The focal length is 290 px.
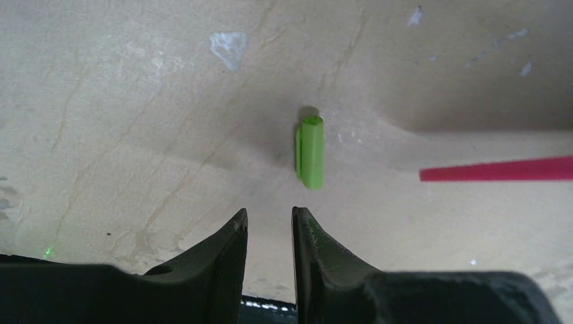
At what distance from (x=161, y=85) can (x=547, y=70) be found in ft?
0.64

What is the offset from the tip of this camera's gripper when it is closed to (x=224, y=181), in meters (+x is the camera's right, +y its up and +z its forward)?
(-0.031, 0.015, 0.023)

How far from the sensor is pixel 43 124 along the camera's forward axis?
5.56 inches

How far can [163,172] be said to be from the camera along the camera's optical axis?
6.43 inches

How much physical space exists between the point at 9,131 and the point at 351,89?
171 millimetres

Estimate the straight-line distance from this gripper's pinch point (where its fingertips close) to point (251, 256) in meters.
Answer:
0.08

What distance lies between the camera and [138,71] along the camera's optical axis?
13.2cm

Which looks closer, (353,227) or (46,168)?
(46,168)

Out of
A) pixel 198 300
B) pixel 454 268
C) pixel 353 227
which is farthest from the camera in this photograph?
pixel 454 268

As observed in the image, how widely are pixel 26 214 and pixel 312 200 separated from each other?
17.2 cm

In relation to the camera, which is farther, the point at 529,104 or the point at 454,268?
the point at 454,268

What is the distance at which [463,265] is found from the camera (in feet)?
0.80

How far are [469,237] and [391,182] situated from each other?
96 mm

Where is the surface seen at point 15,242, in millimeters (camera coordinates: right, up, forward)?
(-174, -49, 181)

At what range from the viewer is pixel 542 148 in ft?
0.59

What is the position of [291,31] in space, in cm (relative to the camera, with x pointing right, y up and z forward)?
(0.0, 5.9, 12.9)

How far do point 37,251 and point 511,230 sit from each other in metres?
0.34

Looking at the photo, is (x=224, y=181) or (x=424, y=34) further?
(x=224, y=181)

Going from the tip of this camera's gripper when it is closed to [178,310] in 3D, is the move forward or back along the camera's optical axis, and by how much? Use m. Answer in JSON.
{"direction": "back", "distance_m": 0.095}

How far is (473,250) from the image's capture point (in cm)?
23.3

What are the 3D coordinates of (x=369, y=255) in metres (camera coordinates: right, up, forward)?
(0.060, -0.070, 0.223)

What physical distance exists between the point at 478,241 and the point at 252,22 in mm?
230

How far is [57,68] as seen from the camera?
0.418ft

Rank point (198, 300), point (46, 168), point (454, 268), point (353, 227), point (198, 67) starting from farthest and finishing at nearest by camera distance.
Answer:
point (454, 268)
point (353, 227)
point (46, 168)
point (198, 67)
point (198, 300)

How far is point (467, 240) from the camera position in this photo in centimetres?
22.6

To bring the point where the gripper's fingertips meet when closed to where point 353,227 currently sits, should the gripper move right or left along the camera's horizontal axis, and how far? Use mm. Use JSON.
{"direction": "right", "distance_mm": 51}

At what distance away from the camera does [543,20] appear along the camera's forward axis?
136mm
